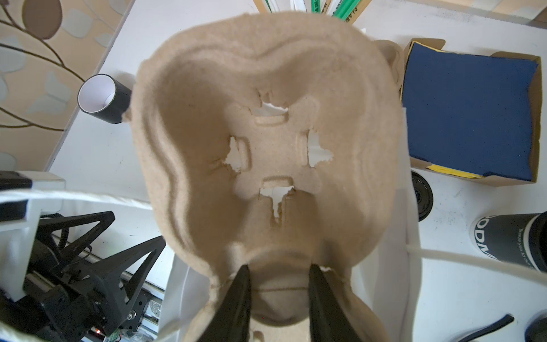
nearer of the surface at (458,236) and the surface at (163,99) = surface at (163,99)
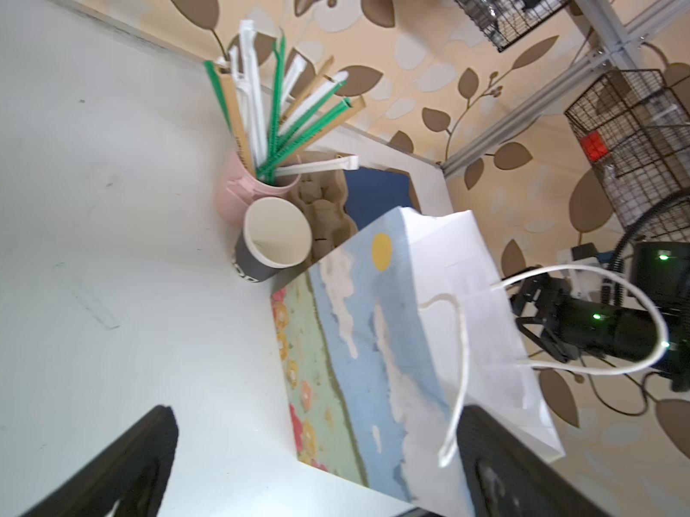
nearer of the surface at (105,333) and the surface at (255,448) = surface at (105,333)
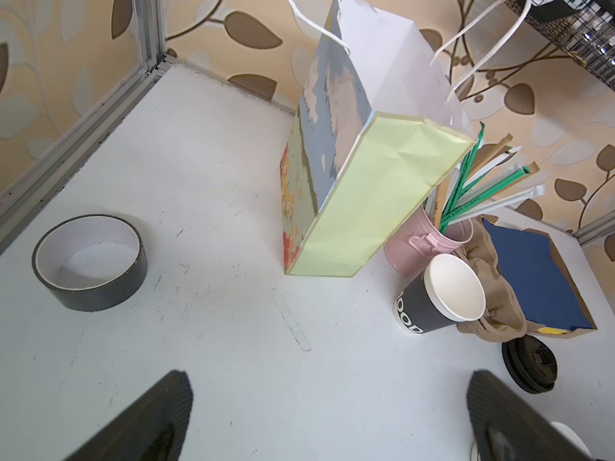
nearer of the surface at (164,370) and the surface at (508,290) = surface at (164,370)
